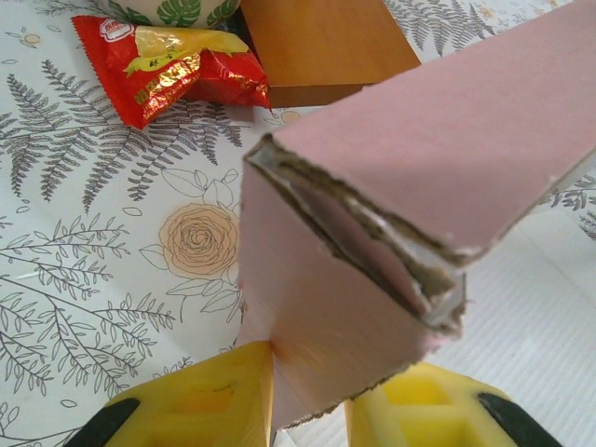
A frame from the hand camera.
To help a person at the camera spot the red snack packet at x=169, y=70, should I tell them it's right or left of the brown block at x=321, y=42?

left

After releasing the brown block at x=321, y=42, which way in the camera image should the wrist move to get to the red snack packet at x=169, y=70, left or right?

left

